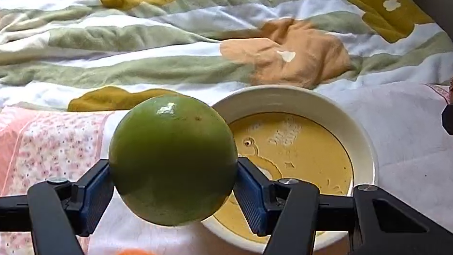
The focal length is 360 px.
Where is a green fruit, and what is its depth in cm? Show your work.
Position in the image: (167, 108)
Edges: (154, 96), (192, 223)
Size in pixels = √((192 - 154)² + (223 - 96)²) = 133 px
True size ≈ 5.0 cm
Depth = focal length × true size / size in pixels = 360 × 5.0 / 133 = 13.5 cm
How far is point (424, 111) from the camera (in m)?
0.383
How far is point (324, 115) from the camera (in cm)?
37.9
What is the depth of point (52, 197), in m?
0.095
